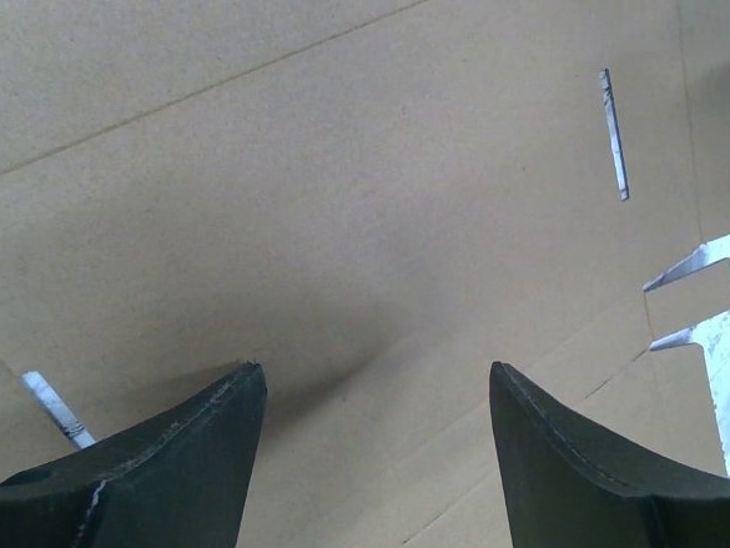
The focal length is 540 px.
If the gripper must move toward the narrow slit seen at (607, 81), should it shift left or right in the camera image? Right.
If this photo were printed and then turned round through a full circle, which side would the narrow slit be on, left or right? Right.
